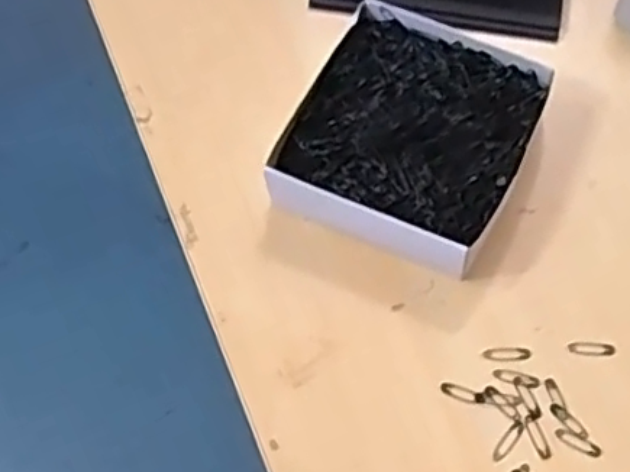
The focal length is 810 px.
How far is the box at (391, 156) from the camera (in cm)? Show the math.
Endpoints: (305, 93), (516, 178)
True size ≈ 10.2 cm
Size in the image = √((516 − 305)² + (178 − 93)²) = 227 px
Distance from the camera = focal length × true size ÷ size in the image = 810 × 10.2 ÷ 227 = 36.4 cm
